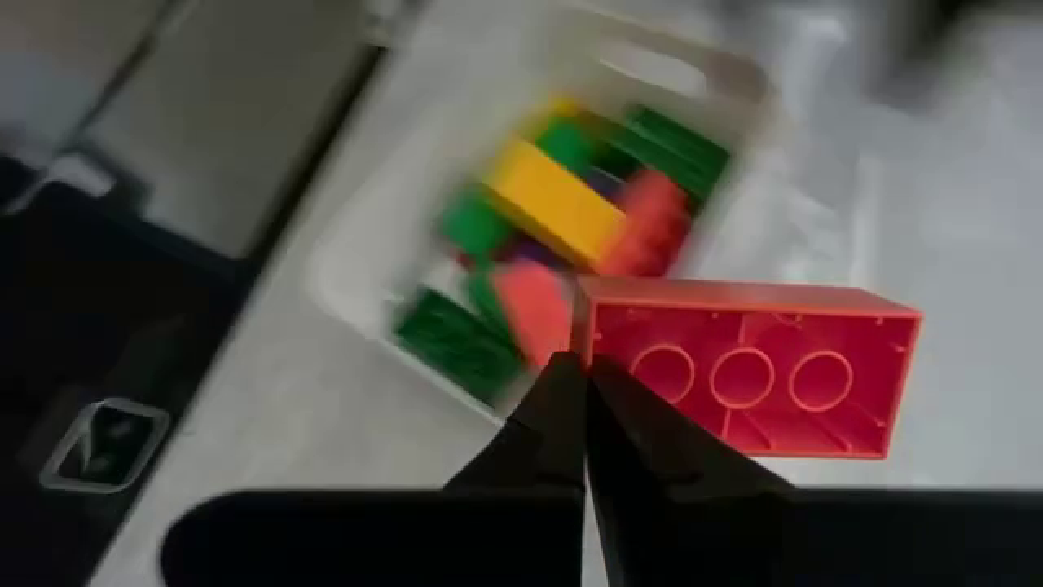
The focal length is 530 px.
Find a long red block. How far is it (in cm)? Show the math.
Location: (776, 359)
Opposite edges: (620, 362), (905, 375)
Size in pixels = sqrt((905 - 620)^2 + (375 - 362)^2) = 285 px
Real size: about 5.6 cm
Distance = focal length * real size / size in pixels = 530 * 5.6 / 285 = 10.4 cm
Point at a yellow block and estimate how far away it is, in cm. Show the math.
Location: (545, 198)
Opposite edges: (496, 164), (607, 246)
Size in pixels = sqrt((607 - 496)^2 + (246 - 164)^2) = 138 px
Real size: about 6.8 cm
Distance = focal length * real size / size in pixels = 530 * 6.8 / 138 = 26.1 cm
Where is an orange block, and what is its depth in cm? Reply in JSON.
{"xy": [527, 284], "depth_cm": 22.9}
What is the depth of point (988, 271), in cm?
26.4
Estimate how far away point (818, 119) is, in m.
0.316
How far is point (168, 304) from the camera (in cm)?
32.5
